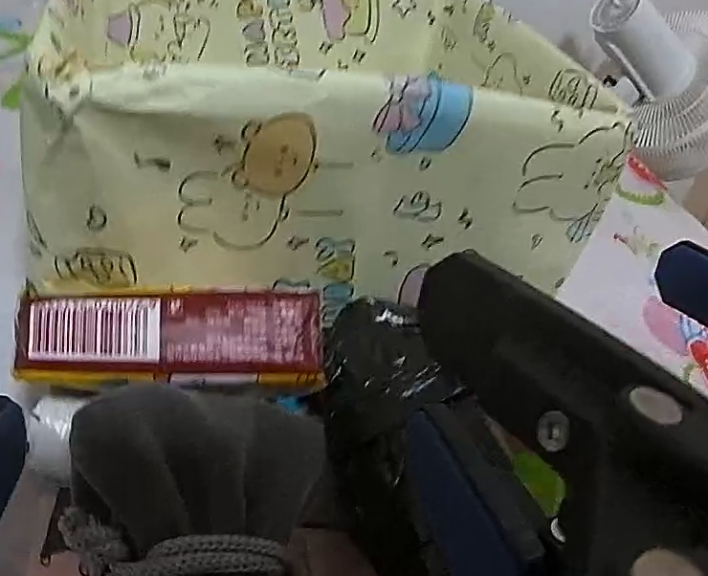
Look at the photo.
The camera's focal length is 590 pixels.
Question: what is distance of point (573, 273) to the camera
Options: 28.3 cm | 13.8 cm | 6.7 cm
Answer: 28.3 cm

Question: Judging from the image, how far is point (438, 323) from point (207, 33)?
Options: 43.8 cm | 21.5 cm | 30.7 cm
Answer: 21.5 cm

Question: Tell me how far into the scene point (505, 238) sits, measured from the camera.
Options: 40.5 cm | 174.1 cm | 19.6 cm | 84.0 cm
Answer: 19.6 cm

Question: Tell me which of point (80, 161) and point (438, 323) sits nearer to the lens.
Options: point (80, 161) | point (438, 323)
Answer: point (438, 323)

